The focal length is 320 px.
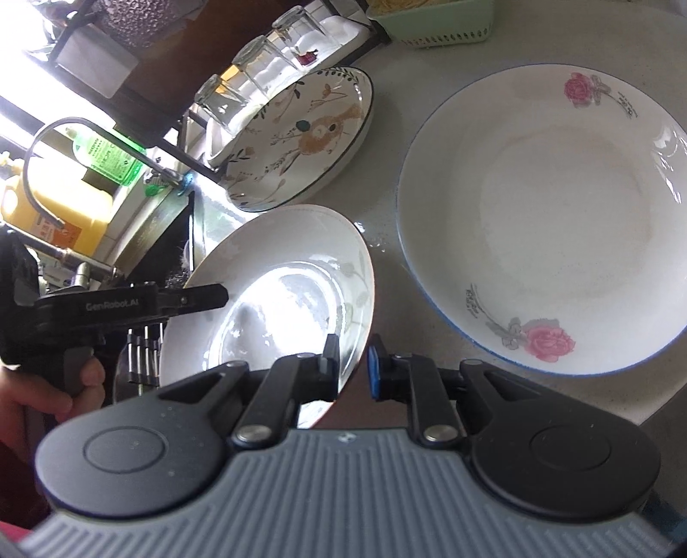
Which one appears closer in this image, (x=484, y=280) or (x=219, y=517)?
(x=219, y=517)

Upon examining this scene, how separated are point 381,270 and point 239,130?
0.286m

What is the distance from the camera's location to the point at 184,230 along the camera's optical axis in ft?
1.495

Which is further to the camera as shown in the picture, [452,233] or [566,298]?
[452,233]

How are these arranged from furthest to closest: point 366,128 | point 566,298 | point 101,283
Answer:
point 101,283
point 366,128
point 566,298

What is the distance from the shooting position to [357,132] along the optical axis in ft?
0.825

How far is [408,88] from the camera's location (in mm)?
272

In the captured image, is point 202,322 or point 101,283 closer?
point 202,322

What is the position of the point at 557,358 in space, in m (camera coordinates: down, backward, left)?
(0.046, -0.124, -0.101)

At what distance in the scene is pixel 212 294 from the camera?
0.205 m

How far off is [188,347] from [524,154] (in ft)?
0.899

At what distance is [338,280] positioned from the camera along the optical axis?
17.5cm

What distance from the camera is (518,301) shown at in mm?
157

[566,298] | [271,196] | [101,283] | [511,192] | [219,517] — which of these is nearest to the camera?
[219,517]

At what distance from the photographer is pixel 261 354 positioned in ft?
0.630

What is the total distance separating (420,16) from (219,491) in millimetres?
325

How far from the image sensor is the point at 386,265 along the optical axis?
0.219 m

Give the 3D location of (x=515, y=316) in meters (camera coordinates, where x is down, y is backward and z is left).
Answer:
(0.028, -0.152, -0.090)

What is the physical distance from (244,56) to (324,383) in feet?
1.298

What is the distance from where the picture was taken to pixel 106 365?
2.246ft

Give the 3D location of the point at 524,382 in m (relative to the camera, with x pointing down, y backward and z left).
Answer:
(0.032, -0.071, -0.047)

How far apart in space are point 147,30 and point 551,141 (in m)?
0.392

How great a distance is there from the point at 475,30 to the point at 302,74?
0.740ft
